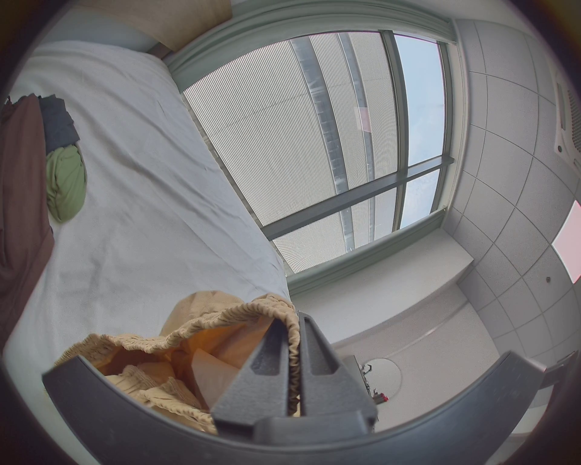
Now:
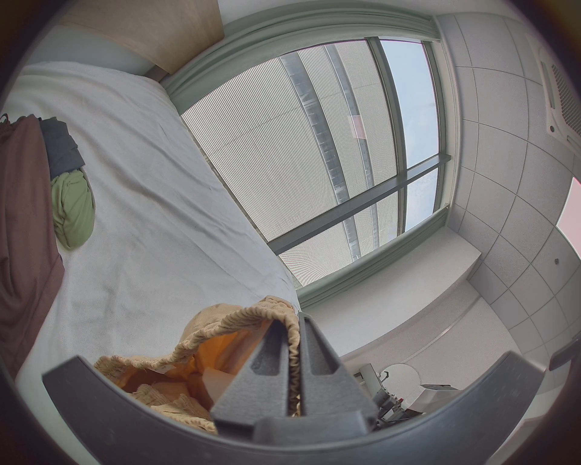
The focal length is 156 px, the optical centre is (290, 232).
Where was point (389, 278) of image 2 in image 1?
[380, 274]
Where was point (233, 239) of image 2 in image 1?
[226, 220]
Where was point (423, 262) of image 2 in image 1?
[415, 261]
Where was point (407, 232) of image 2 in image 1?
[402, 229]
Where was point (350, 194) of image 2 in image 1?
[350, 186]
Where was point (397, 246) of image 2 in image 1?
[391, 242]
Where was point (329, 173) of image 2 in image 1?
[331, 163]
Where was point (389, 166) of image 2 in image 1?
[391, 162]
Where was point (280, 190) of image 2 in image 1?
[279, 175]
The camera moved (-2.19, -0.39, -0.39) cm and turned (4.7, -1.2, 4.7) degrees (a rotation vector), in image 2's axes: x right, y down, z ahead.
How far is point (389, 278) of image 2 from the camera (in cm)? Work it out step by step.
Same point in image 1: (380, 274)
Lens distortion: too large to triangulate
Depth ~ 185.0 cm
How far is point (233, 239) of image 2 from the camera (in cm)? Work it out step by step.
Same point in image 1: (226, 220)
Lens distortion: small
Without the rotation = (226, 220) rotated by (-4.7, 1.2, -4.7) degrees = (230, 238)
Shift in x = 230 - 233 = -3 px, too small to triangulate
Depth ~ 77.3 cm
